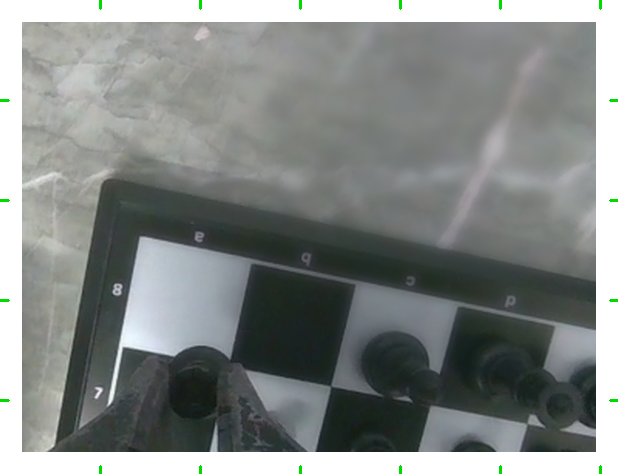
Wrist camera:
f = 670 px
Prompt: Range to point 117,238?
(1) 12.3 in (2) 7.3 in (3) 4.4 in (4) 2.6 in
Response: (2) 7.3 in

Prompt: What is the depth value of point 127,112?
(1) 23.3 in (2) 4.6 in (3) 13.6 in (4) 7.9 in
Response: (4) 7.9 in

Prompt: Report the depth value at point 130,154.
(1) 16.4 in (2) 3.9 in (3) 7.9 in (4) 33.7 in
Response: (3) 7.9 in

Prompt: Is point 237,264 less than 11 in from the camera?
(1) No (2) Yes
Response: (2) Yes

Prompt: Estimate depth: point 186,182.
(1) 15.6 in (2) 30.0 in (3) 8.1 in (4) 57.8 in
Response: (3) 8.1 in

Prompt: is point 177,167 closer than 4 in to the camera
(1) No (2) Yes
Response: (1) No

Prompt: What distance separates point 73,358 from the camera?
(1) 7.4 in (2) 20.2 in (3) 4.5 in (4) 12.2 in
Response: (1) 7.4 in

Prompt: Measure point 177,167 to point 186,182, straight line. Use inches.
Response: 0.2 in

